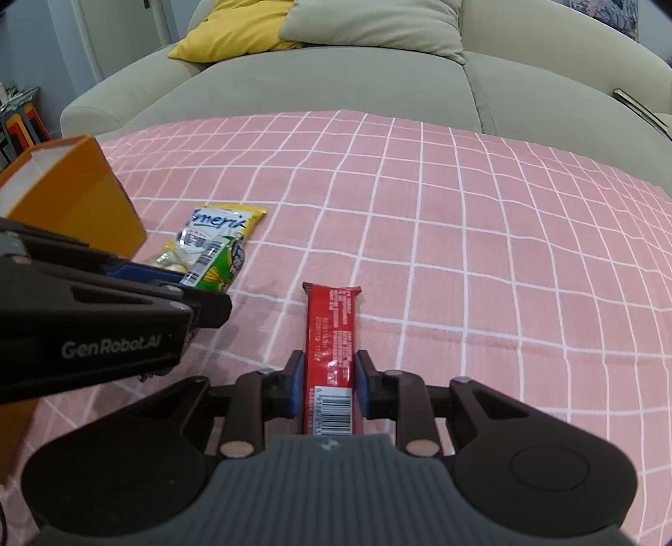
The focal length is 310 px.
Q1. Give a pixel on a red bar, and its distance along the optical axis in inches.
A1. [331, 337], 6 inches

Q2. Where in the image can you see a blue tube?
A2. I don't see a blue tube.

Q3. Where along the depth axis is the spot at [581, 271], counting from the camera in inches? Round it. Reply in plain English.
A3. In this image, the depth of the spot at [581, 271] is roughly 8 inches.

